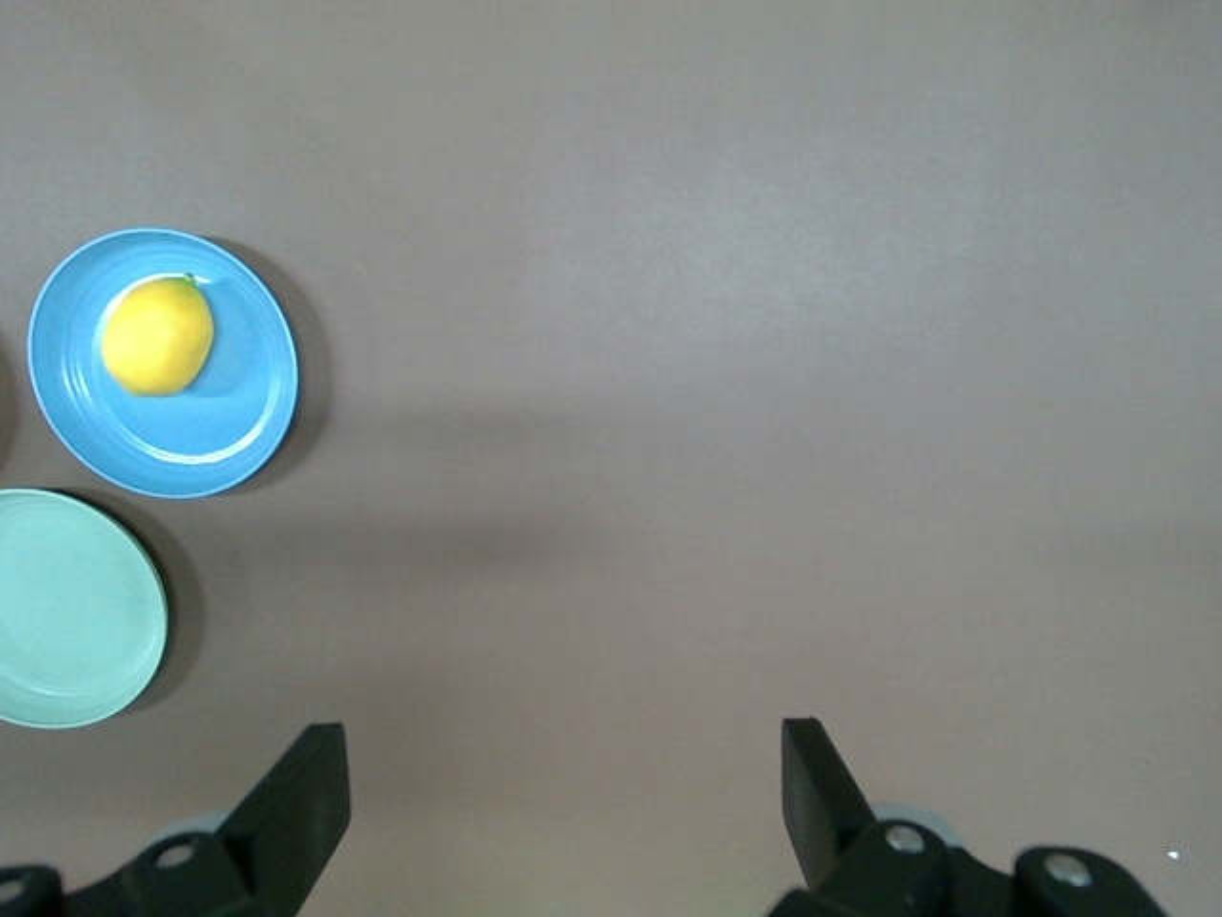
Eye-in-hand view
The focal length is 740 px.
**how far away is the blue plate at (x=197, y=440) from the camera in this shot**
564 millimetres.

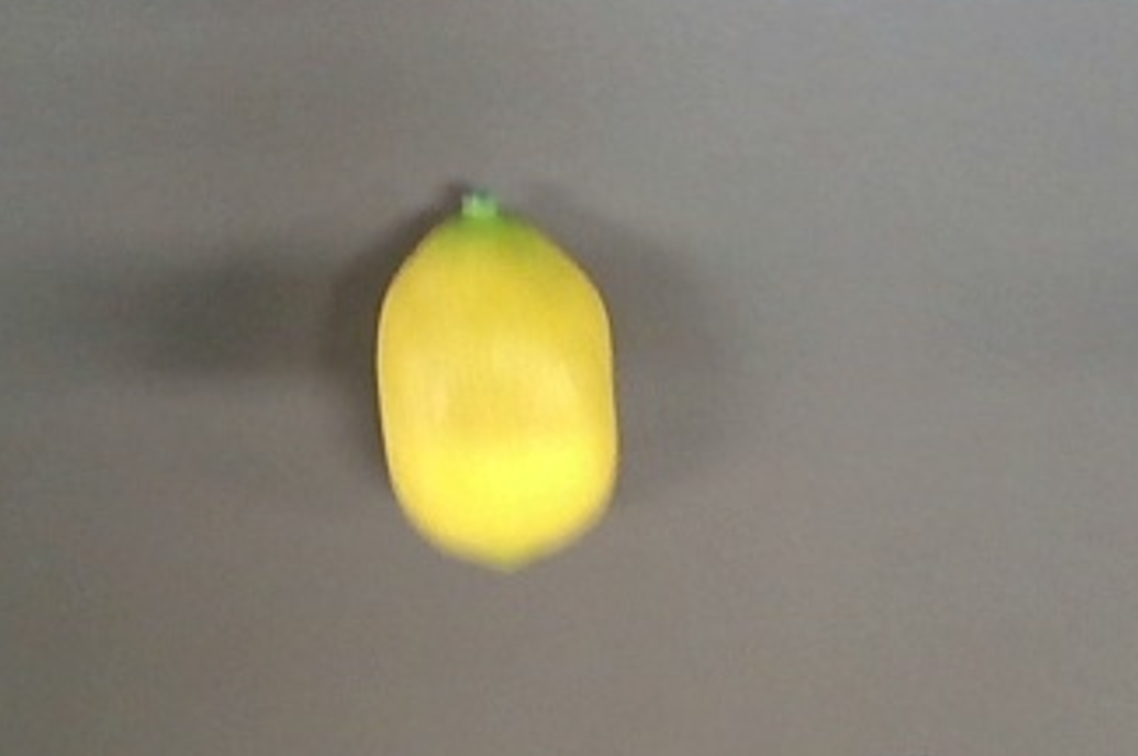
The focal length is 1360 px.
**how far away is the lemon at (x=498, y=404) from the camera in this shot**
319 millimetres.

